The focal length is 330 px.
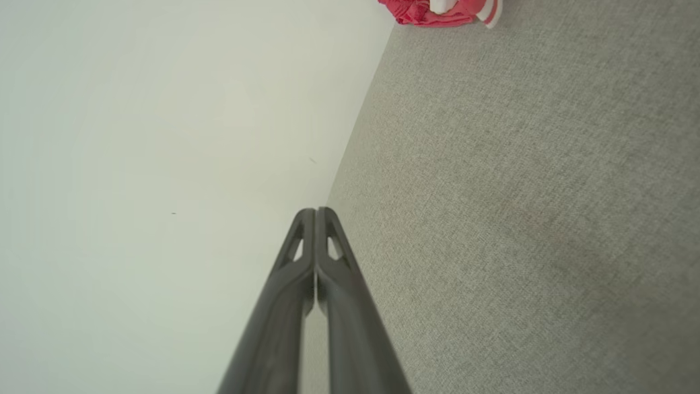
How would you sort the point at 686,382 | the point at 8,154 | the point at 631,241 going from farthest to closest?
the point at 8,154 > the point at 631,241 > the point at 686,382

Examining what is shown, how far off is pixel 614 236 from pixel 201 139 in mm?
538

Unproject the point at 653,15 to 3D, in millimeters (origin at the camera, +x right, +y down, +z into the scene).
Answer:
(127, -76, 142)

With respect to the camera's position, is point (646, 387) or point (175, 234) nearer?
point (646, 387)

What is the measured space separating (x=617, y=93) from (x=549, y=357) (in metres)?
0.12

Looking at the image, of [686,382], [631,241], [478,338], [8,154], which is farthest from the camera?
[8,154]

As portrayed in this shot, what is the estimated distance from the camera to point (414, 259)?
24.8 cm

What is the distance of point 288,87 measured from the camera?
57.0 cm

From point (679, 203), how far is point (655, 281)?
0.095 ft

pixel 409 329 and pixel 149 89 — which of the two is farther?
pixel 149 89

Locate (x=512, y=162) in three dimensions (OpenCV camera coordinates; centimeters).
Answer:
(8.9, -1.9, 18.9)

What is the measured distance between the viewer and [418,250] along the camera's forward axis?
245 mm

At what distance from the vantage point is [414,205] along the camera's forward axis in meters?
0.27

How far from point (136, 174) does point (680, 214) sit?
60.6 centimetres

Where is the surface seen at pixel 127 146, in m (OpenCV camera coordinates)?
(-0.349, -0.080, 0.492)

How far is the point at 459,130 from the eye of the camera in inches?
9.47

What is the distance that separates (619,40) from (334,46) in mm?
491

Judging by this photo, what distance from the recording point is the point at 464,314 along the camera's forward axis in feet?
0.63

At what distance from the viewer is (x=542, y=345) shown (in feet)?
0.49

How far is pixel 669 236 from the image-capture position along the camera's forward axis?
120mm

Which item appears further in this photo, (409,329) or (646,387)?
(409,329)

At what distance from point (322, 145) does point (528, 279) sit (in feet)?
1.65

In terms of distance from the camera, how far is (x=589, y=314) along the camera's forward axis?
0.14m
